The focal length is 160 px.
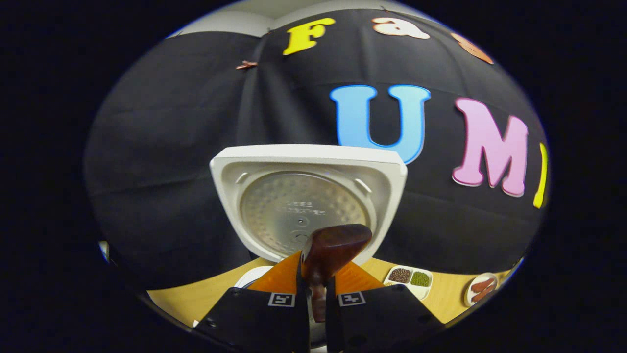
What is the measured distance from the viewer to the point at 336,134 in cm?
49.2

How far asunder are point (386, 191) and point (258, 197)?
6.16 inches

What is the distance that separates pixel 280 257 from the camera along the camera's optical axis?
23.5cm

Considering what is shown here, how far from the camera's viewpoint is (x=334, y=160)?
150mm

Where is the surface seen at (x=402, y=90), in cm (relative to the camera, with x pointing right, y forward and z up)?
(26.3, 34.2, 29.9)

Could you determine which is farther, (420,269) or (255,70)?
(255,70)

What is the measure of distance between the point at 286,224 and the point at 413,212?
41.4 centimetres

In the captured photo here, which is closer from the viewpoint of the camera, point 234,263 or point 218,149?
point 218,149

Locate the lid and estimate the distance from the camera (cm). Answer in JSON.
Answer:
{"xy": [303, 208], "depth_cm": 19.7}

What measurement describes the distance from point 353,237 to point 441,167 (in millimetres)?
451

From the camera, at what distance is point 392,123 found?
390 mm

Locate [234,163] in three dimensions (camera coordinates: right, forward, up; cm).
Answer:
(-9.3, 16.8, 2.1)

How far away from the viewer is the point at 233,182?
18.6cm

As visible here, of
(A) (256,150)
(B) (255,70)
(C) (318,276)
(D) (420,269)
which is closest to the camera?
(C) (318,276)

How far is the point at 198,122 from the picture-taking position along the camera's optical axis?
61.5 cm

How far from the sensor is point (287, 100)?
0.51 meters

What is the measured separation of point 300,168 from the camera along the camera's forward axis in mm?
168

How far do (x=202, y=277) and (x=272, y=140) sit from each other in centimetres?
109.8
